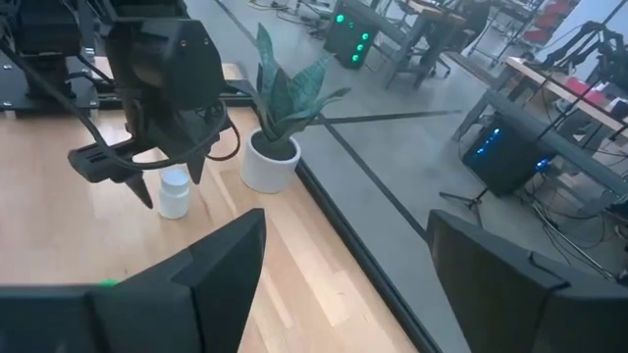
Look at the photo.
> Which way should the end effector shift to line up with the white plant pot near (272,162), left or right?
My answer: left.
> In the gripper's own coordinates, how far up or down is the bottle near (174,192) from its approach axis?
The up/down offset of the bottle near (174,192) from the tool axis, in the gripper's frame, is 118 mm down.
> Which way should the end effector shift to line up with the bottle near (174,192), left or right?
My answer: left.
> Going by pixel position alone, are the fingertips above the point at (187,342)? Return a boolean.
True.
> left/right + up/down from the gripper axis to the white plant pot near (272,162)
Shift 81 mm to the left and 107 mm down.
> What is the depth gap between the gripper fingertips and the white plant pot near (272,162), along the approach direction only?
Still 401 mm.
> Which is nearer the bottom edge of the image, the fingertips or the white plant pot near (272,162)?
The fingertips are closer to the bottom edge than the white plant pot near (272,162).
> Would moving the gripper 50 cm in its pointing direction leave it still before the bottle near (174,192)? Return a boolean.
False
